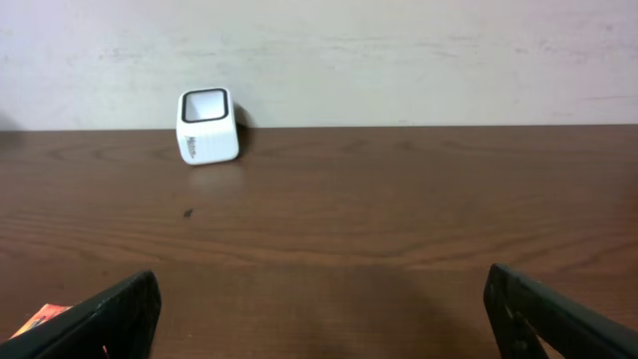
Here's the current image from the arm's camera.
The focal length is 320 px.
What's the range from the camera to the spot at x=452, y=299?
10.8 inches
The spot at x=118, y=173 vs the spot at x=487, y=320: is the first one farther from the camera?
yes
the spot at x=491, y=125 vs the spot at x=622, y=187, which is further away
the spot at x=491, y=125
